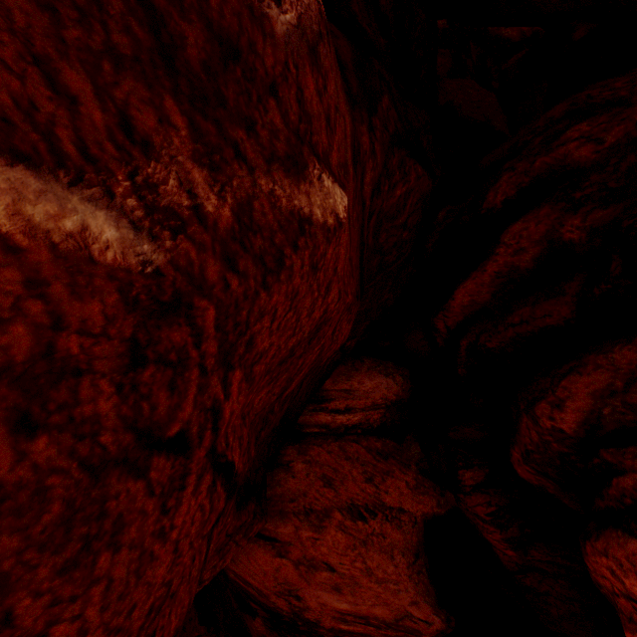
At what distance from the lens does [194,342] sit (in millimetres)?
1986

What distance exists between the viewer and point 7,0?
126cm

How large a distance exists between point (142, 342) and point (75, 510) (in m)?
0.86

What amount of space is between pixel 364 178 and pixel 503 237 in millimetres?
2713

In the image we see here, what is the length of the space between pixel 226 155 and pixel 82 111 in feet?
2.54

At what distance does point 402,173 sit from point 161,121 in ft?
14.1

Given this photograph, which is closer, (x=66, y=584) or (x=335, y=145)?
(x=66, y=584)

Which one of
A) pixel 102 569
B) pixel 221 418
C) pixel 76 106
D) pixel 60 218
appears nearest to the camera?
pixel 60 218

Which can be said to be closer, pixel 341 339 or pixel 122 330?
pixel 122 330

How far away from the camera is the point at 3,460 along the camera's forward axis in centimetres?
131

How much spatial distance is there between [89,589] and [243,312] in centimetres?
176

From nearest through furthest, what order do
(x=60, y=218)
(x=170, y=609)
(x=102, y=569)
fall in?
(x=60, y=218) → (x=102, y=569) → (x=170, y=609)

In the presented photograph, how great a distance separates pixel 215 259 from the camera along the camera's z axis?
6.43ft

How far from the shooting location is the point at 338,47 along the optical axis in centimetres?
401

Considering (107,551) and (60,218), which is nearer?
(60,218)

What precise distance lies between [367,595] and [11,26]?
8903mm

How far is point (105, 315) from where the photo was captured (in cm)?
150

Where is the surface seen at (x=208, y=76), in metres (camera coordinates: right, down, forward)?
(-0.69, -1.52, 2.00)

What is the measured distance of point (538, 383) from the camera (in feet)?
14.3

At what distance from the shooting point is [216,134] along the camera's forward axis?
2.02 m

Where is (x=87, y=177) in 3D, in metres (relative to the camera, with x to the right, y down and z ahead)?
(-1.06, -0.65, 1.46)

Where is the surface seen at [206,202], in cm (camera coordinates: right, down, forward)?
(-67, -70, 192)

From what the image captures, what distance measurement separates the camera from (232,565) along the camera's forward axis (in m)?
6.94
